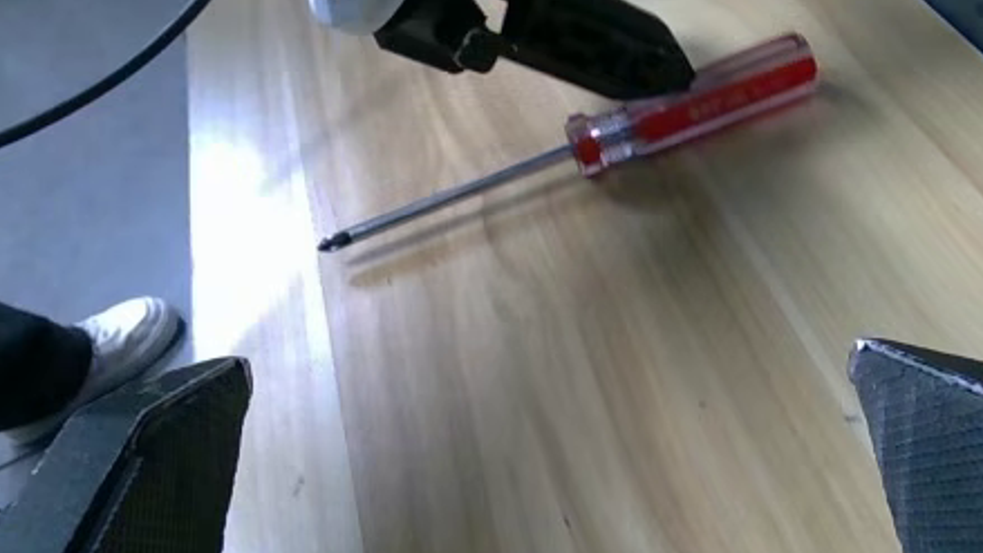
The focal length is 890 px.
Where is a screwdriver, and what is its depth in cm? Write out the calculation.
Location: (764, 77)
Opposite edges: (318, 247), (814, 59)
Size in the image = √((814 − 318)² + (247 − 59)²) = 530 px
Actual size ≈ 18.2 cm
Depth = focal length × actual size / size in the image = 890 × 18.2 / 530 = 30.6 cm
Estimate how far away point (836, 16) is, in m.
0.306
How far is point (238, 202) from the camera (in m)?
0.364
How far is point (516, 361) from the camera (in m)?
0.269
